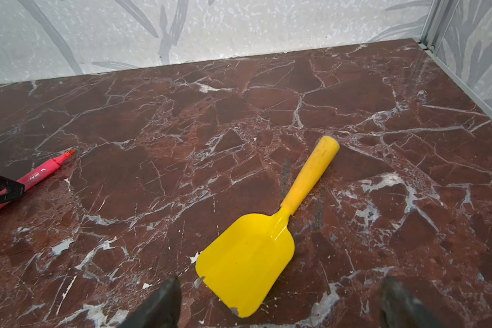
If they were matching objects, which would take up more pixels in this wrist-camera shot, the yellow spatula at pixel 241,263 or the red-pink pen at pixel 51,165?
The yellow spatula

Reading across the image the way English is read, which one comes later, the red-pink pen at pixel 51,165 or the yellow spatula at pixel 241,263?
The yellow spatula

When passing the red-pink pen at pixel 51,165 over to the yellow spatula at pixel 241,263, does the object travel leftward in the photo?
No

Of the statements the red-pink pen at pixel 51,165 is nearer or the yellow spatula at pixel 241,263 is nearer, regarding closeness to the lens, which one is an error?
The red-pink pen is nearer

